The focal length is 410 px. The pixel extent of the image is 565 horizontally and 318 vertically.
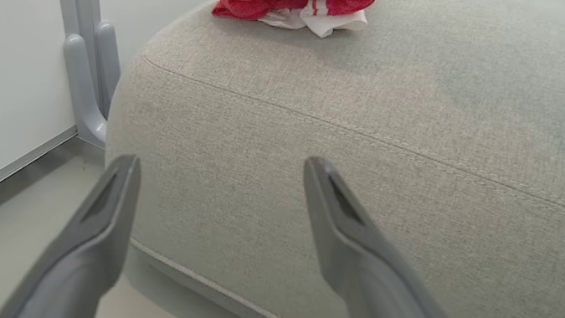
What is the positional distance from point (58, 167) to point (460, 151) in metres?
0.630

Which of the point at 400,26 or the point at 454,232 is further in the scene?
the point at 400,26

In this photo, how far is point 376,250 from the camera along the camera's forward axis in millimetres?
83

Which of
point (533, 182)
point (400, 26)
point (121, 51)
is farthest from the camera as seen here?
point (121, 51)

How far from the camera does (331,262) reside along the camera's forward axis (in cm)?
9.2

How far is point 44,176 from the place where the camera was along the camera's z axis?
0.645 meters

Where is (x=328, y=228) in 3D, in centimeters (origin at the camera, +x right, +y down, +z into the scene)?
(0.9, 1.5, 9.1)

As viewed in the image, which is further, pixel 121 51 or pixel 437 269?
pixel 121 51

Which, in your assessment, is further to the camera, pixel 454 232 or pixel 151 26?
pixel 151 26

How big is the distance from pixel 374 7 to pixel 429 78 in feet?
0.439

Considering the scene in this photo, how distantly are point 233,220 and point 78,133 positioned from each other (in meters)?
0.452

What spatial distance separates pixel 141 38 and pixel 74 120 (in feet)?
0.691

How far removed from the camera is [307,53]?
1.195ft

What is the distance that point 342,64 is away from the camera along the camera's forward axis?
356 millimetres

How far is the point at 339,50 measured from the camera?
369 mm

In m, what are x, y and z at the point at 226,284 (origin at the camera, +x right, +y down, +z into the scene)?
(-0.057, 0.128, 0.416)

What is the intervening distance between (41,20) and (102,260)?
1.901 ft

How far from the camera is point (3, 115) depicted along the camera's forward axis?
0.514 metres

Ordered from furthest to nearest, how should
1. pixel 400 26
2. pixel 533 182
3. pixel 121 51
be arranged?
pixel 121 51
pixel 400 26
pixel 533 182

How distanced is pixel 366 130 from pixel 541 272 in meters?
0.146

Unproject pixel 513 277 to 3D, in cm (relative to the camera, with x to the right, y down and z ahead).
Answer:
(15.4, 8.0, 30.4)

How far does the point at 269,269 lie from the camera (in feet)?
1.230

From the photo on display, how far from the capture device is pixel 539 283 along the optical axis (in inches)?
11.83
